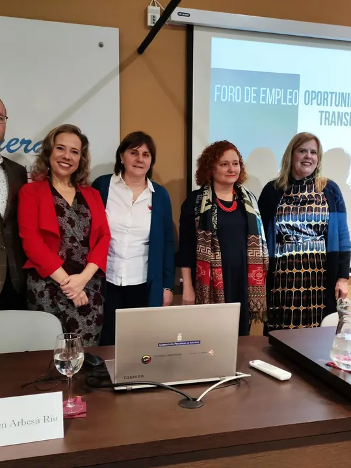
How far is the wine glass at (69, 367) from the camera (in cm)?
117.9
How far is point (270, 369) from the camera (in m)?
1.403
